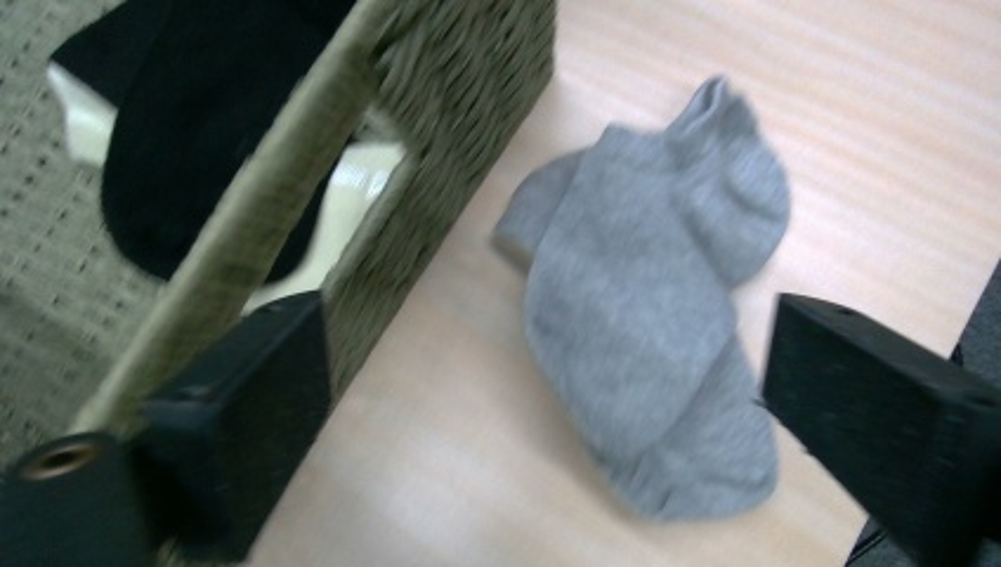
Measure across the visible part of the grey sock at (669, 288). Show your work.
True span ≈ 14.7 cm
Edge pixels: (601, 140), (765, 494)
Span in pixels = √((765 − 601)² + (494 − 140)²) = 390 px
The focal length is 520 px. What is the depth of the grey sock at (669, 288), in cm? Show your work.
Depth = focal length × true span ÷ span in pixels = 520 × 14.7 ÷ 390 = 19.6 cm
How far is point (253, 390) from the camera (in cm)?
6.5
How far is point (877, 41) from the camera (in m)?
0.22
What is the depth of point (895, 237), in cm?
20.1
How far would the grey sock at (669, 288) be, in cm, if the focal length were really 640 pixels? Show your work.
Depth = focal length × true span ÷ span in pixels = 640 × 14.7 ÷ 390 = 24.1 cm
